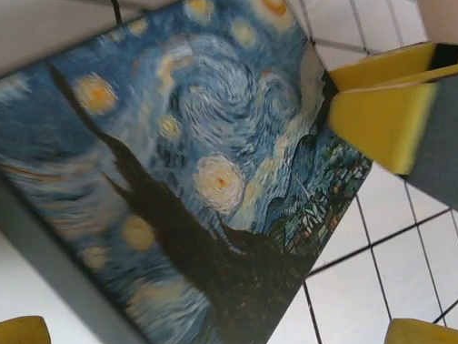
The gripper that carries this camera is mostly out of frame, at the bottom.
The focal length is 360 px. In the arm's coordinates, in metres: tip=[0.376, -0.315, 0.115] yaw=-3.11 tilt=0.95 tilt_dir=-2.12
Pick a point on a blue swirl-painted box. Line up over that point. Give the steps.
Blue swirl-painted box: at (172, 160)
Spot straight below the gripper: (164, 330)
Offset right in the picture ≈ 0.000 m
Offset up in the picture ≈ 0.058 m
Picture right, in the arm's axes = (cos(yaw), sin(yaw)) = (cos(-3.11), sin(-3.11)) = (-1.000, -0.032)
Picture up, in the arm's axes = (-sin(yaw), cos(yaw)) = (0.032, -1.000)
Move = offset right · picture right + offset up · picture up = 0.000 · (-1.000, -0.032) + 0.058 · (0.032, -1.000) = (0.002, -0.058) m
New position = tip + move = (0.376, -0.315) + (0.002, -0.058) = (0.378, -0.373) m
Length of the move = √(0.002² + (-0.058)²) = 0.058 m
Already lined up (within 0.02 m)? 0.058 ≥ 0.02, so no
